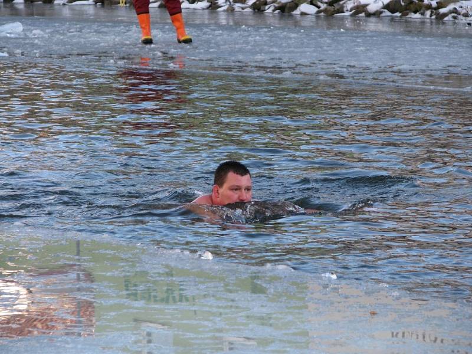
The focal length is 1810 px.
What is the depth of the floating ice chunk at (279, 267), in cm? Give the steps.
Edge pixels: (265, 265), (293, 268)
Physical size ≈ 16.0 cm
Size in the image = sqrt((293 - 265)^2 + (268 - 265)^2) = 28 px
Distance = focal length * physical size / size in the image = 1810 * 16.0 / 28 = 1034.3 cm
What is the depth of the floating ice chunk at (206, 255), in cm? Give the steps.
Edge pixels: (197, 254), (212, 255)
Physical size ≈ 9.2 cm
Size in the image = sqrt((212 - 197)^2 + (255 - 254)^2) = 15 px
Distance = focal length * physical size / size in the image = 1810 * 9.2 / 15 = 1110.1 cm
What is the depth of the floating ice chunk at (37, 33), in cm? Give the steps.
Edge pixels: (29, 34), (43, 33)
Physical size ≈ 33.3 cm
Size in the image = sqrt((43 - 29)^2 + (34 - 33)^2) = 14 px
Distance = focal length * physical size / size in the image = 1810 * 33.3 / 14 = 4305.2 cm
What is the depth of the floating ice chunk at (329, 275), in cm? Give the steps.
Edge pixels: (321, 274), (337, 277)
Physical size ≈ 9.0 cm
Size in the image = sqrt((337 - 321)^2 + (277 - 274)^2) = 16 px
Distance = focal length * physical size / size in the image = 1810 * 9.0 / 16 = 1018.1 cm
